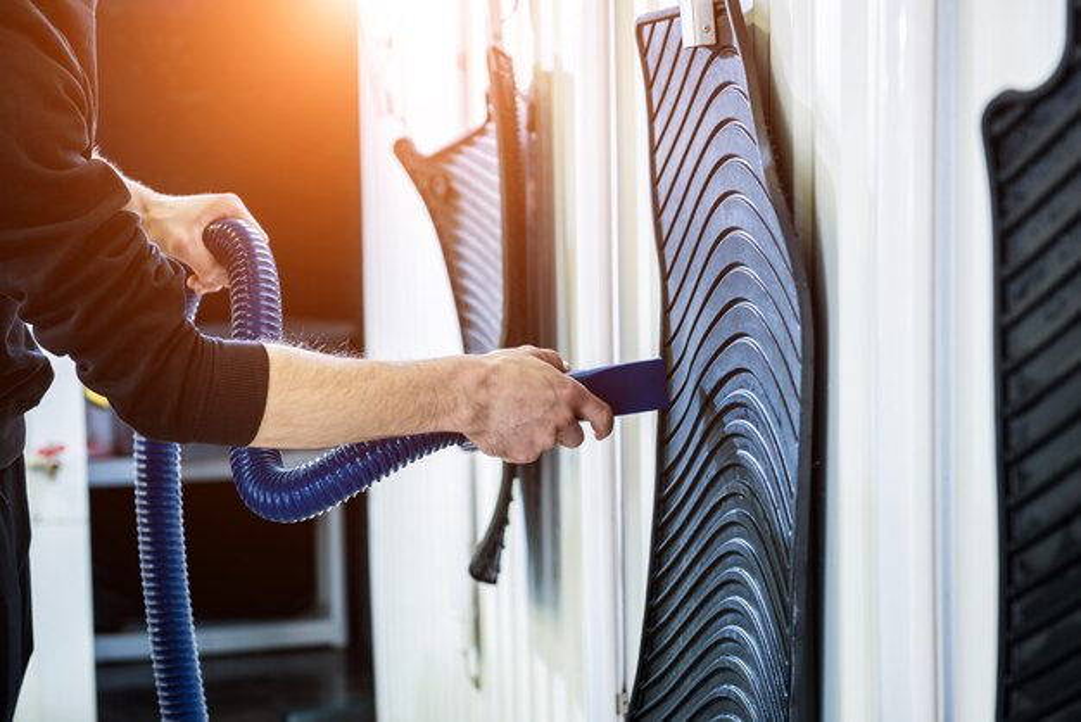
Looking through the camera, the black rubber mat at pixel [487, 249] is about 2.1 m away.
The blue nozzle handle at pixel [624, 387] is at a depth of 1.6 m.
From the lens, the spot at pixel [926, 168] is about 1.2 m away.
